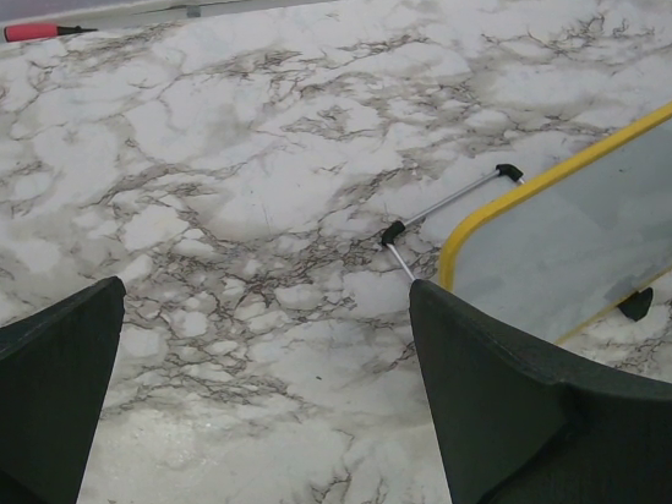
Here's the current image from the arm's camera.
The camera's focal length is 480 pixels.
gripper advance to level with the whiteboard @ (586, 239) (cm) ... 9.1
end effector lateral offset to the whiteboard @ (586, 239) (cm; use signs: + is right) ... +18.0
